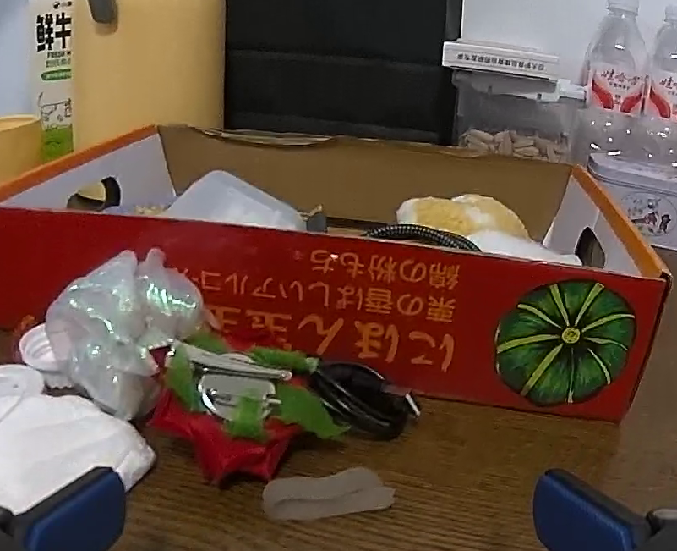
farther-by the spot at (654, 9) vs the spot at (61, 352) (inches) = 13.1
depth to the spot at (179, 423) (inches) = 8.0
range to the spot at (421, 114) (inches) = 21.9
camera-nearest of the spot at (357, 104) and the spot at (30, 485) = spot at (30, 485)
